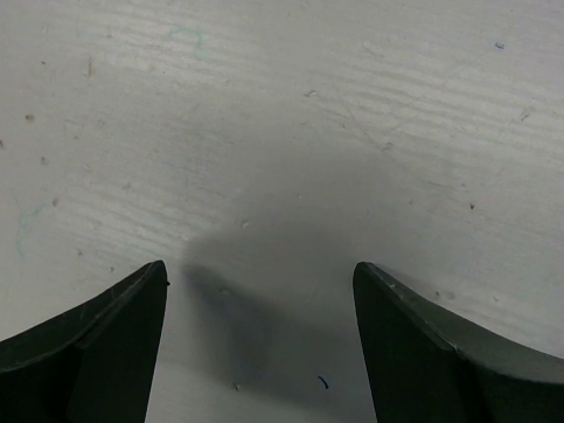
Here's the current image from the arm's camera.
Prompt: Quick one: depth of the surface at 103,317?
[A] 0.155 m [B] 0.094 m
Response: [B]

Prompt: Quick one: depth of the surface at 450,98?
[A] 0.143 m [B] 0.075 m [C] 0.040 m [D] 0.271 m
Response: [A]

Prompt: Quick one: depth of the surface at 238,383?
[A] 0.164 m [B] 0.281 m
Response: [A]

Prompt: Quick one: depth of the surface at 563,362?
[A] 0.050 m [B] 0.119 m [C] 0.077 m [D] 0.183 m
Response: [C]

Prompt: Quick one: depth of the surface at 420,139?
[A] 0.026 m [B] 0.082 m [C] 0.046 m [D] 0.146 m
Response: [D]

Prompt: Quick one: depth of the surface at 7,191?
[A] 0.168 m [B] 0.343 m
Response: [A]

